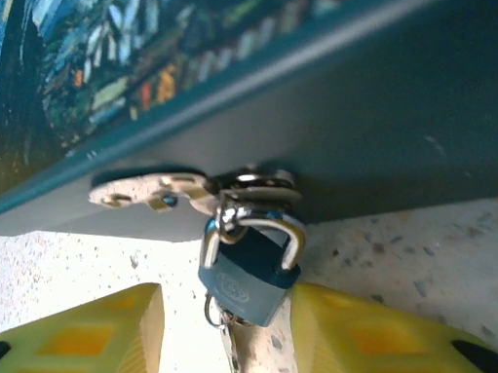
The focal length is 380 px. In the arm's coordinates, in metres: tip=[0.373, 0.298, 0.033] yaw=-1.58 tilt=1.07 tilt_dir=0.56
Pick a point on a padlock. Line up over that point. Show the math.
Padlock: at (253, 271)
Going straight down, the gripper lands at: (227, 302)
Gap right in the picture ≈ 0.012 m
Gap up in the picture ≈ 0.006 m
Picture right, in the arm's axes = (cos(yaw), sin(yaw)) = (cos(-1.58), sin(-1.58)) = (-0.009, -1.000)
Picture up, in the arm's axes = (-sin(yaw), cos(yaw)) = (1.000, -0.009)
Move = gap right × picture right + gap up × picture up = 0.012 × (-0.009, -1.000) + 0.006 × (1.000, -0.009) = (0.006, -0.012) m
Goal = tip + move = (0.373, 0.298) + (0.006, -0.012) = (0.379, 0.286) m
Length of the move = √(0.006² + (-0.012)²) = 0.013 m
Already lined up (within 0.02 m)? 0.013 < 0.02, so yes
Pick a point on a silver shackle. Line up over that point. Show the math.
Silver shackle: at (232, 222)
Going straight down, the gripper lands at: (227, 302)
Gap right in the picture ≈ 0.019 m
Gap up in the picture ≈ 0.014 m
Picture right, in the arm's axes = (cos(yaw), sin(yaw)) = (cos(-1.58), sin(-1.58)) = (-0.009, -1.000)
Picture up, in the arm's axes = (-sin(yaw), cos(yaw)) = (1.000, -0.009)
Move = gap right × picture right + gap up × picture up = 0.019 × (-0.009, -1.000) + 0.014 × (1.000, -0.009) = (0.014, -0.019) m
Goal = tip + move = (0.373, 0.298) + (0.014, -0.019) = (0.387, 0.279) m
Length of the move = √(0.014² + (-0.019)²) = 0.024 m
Already lined up (within 0.02 m)? 0.024 ≥ 0.02, so no
